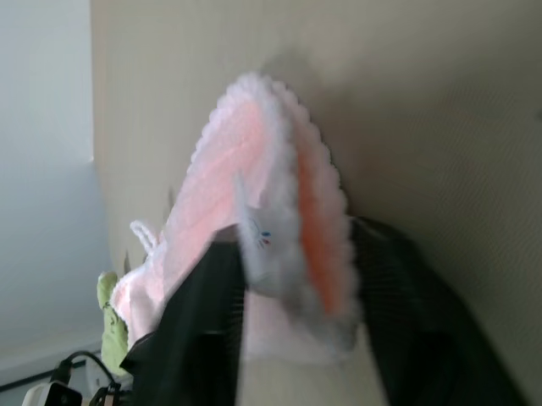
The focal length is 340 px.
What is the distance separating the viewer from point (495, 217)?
7.2 centimetres

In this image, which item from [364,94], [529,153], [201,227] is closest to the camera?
[529,153]

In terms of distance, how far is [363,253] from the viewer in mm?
77

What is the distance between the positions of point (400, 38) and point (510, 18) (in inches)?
0.90

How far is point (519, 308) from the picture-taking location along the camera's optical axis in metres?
0.071

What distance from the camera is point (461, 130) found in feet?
0.244

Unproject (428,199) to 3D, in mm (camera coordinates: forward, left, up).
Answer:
(82, -39, 0)

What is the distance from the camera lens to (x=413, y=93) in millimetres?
81

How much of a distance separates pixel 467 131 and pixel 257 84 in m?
0.073

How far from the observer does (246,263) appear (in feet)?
0.246

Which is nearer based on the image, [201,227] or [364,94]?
[364,94]

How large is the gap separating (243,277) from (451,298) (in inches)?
1.64

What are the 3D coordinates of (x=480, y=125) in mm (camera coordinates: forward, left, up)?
(71, -45, 16)

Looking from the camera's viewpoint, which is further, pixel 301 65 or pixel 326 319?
pixel 301 65

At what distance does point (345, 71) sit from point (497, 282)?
67mm

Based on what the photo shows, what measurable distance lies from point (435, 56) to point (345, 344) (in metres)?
0.070

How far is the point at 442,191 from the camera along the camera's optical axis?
0.079 metres

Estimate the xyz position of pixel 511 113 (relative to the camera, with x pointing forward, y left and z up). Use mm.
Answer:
(67, -49, 18)

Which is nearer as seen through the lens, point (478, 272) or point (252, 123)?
point (478, 272)

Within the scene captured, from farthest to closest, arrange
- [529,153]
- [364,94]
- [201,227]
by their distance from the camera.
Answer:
1. [201,227]
2. [364,94]
3. [529,153]

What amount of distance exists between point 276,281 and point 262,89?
0.070m

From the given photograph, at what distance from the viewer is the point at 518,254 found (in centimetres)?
7.0

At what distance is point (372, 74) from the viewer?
90 mm
